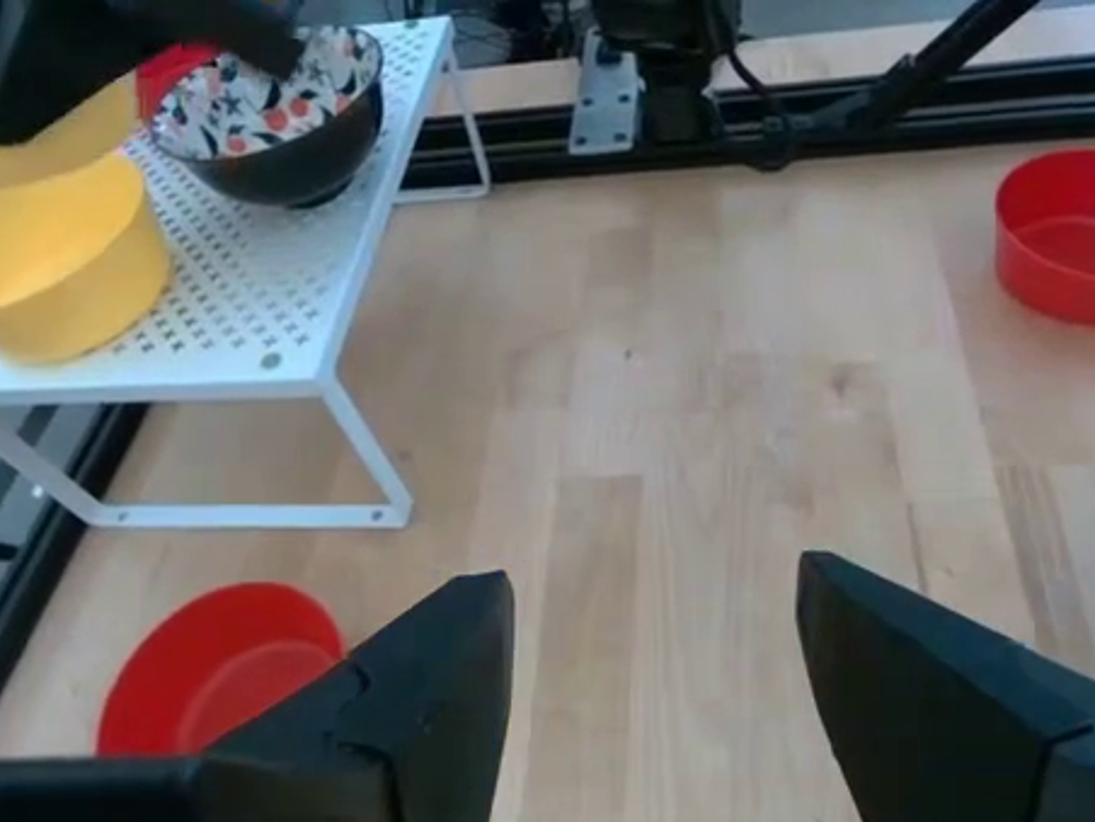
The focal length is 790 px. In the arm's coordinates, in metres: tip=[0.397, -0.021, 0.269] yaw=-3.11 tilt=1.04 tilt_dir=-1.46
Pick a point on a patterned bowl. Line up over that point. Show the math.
Patterned bowl: pixel (291, 110)
Going straight down, the gripper lands: below the image
Gap right in the image ~ -0.173 m
Gap up in the image ~ 0.343 m
Image right, in the arm's axes = (cos(yaw), sin(yaw)) = (cos(-3.11), sin(-3.11)) = (-1.000, -0.032)
Image up, in the arm's axes = (-sin(yaw), cos(yaw)) = (0.032, -1.000)
Move = gap right * image right + gap up * image up = -0.173 * (-1.000, -0.032) + 0.343 * (0.032, -1.000) = (0.184, -0.337) m
Target = tip + move = (0.397, -0.021) + (0.184, -0.337) = (0.581, -0.358) m
Length of the move = sqrt(0.184**2 + (-0.337)**2) = 0.384 m
Lined up before moving (within 0.02 m)? 0.384 >= 0.02, so no
